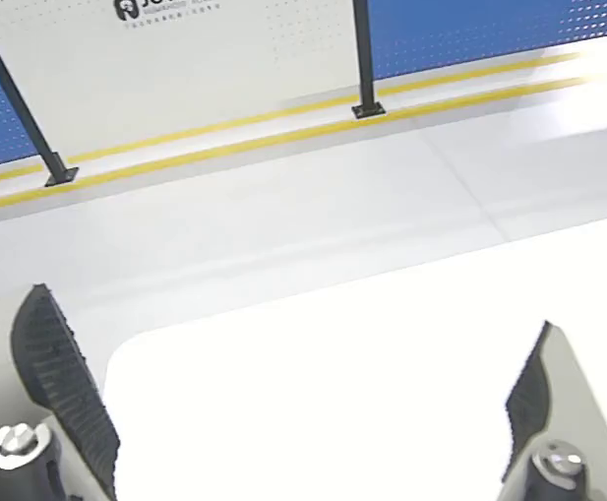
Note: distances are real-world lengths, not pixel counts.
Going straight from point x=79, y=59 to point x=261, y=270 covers 123.5 cm.
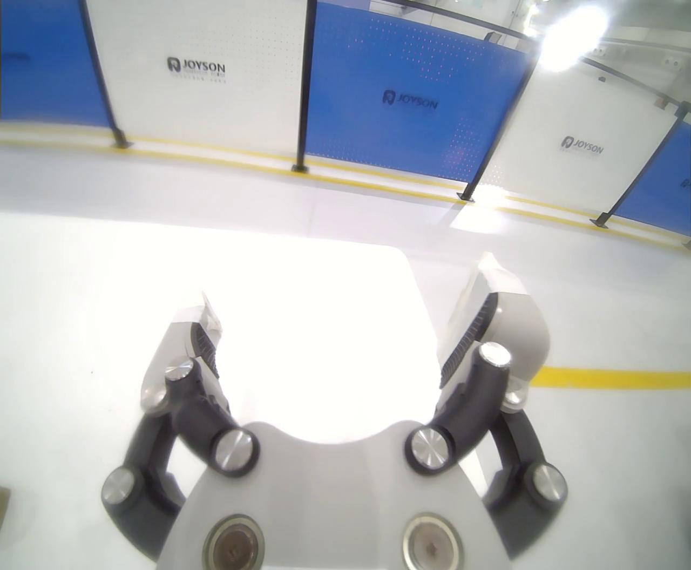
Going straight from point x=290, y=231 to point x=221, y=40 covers 135.6 cm.
